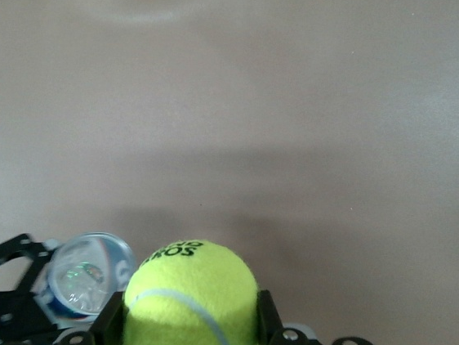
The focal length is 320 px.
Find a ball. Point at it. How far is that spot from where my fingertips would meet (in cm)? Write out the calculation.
Where the fingertips would meet: pixel (191, 303), depth ≈ 16.4 cm
Ball: pixel (191, 297), depth ≈ 12.4 cm
Ahead = object depth - fingertip depth = 12.4 - 16.4 = -4.0 cm
Right of the fingertips ≈ 0.2 cm
Down from the fingertips ≈ -1.7 cm
Distance = √(ahead² + right² + down²) = √((-4.0)² + 0.2² + (-1.7)²) = 4.4 cm
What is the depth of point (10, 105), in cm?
63.0
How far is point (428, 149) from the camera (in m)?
0.346
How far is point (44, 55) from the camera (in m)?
0.570
